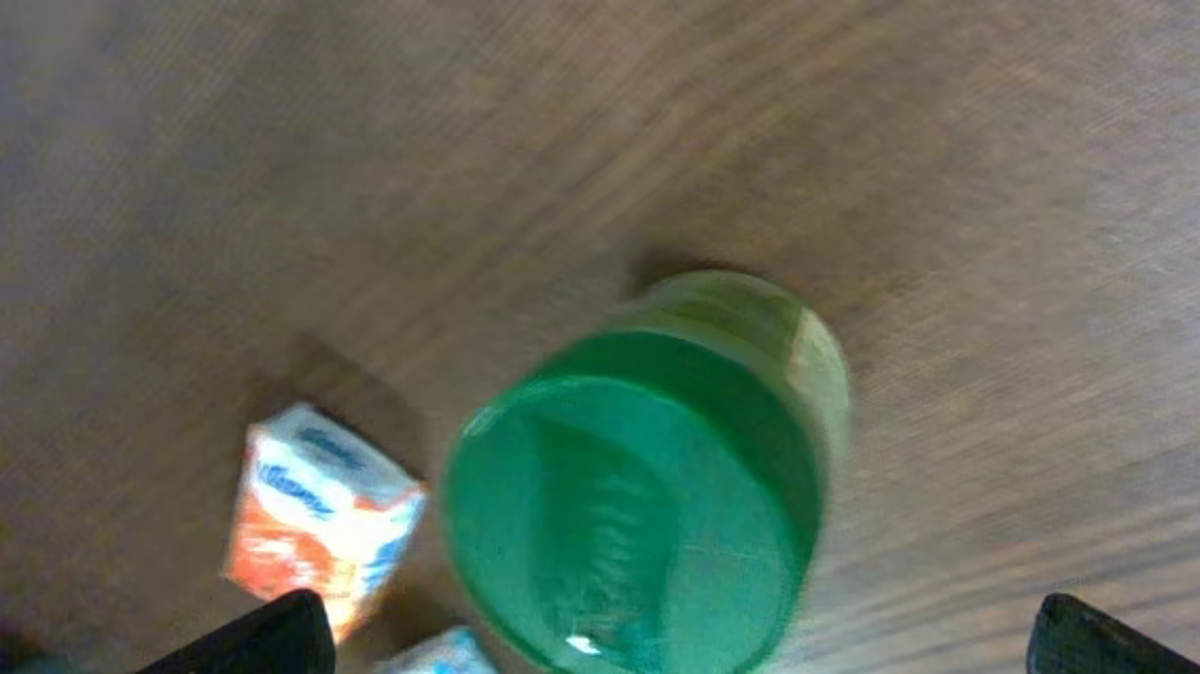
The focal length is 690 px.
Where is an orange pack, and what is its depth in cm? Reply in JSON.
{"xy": [331, 501], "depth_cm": 21.9}
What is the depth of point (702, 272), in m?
0.184
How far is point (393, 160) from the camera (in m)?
0.203
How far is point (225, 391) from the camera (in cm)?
26.1
